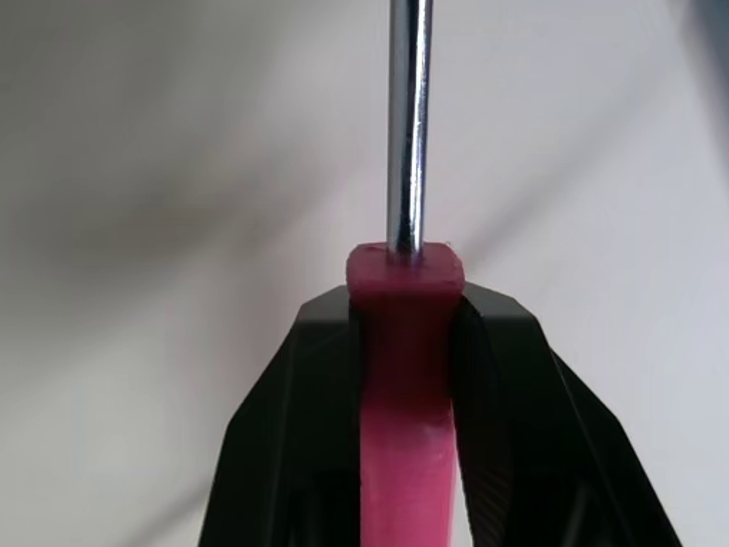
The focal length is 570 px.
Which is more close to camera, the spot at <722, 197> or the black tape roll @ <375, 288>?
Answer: no black tape roll in this image
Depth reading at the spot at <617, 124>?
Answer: 14.4 centimetres
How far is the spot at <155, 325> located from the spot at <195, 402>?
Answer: 2.4 centimetres
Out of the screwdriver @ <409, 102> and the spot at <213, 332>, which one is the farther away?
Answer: the spot at <213, 332>
